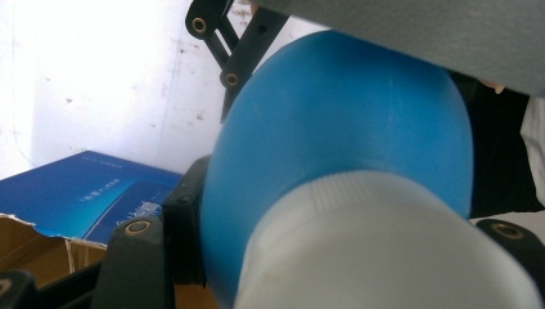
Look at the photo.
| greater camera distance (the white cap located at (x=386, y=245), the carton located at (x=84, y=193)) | The carton |
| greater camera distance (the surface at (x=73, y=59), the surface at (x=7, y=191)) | The surface at (x=73, y=59) |
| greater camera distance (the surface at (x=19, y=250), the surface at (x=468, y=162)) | The surface at (x=19, y=250) |
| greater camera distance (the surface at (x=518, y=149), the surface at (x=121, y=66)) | The surface at (x=518, y=149) |
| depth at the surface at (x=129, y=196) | 26.7 cm |
